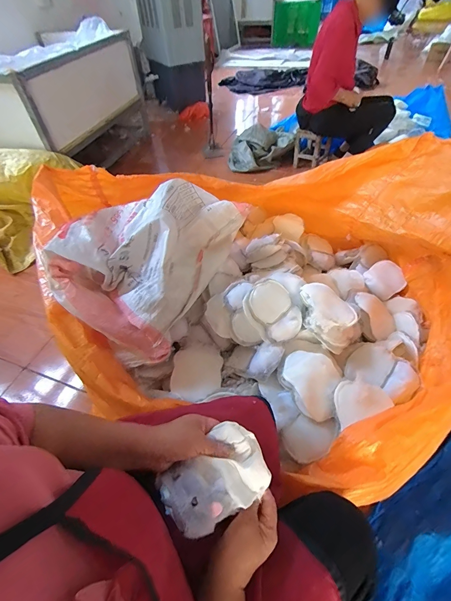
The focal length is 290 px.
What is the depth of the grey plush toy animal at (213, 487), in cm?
41.6
